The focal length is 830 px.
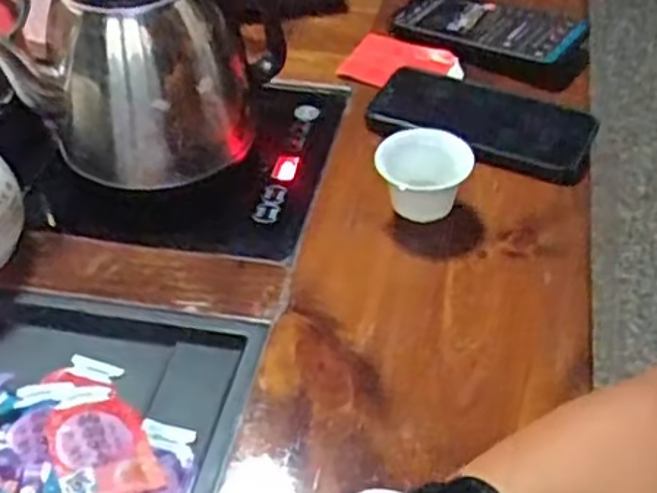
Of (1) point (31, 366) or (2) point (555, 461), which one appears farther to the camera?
(1) point (31, 366)

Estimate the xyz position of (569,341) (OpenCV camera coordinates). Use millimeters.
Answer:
(141, 56, 475)

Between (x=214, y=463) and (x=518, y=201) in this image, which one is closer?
(x=214, y=463)

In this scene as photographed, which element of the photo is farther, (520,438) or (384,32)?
(384,32)

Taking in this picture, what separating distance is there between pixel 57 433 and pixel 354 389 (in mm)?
156

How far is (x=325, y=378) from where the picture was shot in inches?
17.88

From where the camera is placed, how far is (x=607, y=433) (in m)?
0.345

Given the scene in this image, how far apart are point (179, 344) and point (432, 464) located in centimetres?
16.8

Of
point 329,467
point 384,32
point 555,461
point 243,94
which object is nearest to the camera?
point 555,461

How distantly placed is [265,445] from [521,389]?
0.144 metres

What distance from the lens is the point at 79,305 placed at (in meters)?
0.512

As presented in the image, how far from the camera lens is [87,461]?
16.55 inches

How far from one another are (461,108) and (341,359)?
290 millimetres

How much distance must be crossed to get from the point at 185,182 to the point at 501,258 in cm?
22.0

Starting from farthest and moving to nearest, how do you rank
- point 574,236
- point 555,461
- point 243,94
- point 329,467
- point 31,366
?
point 243,94, point 574,236, point 31,366, point 329,467, point 555,461

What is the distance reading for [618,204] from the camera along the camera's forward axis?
69.12 inches

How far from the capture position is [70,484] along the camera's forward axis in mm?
411

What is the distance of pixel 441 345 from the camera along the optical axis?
1.573 feet

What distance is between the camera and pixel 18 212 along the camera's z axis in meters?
0.523

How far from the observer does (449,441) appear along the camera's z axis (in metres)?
0.429

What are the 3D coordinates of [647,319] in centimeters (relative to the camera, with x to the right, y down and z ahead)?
(58.2, 13.3, 147.2)

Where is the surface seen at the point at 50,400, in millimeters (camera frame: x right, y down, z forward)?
(-150, 83, 454)

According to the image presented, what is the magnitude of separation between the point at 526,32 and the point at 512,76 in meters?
0.052
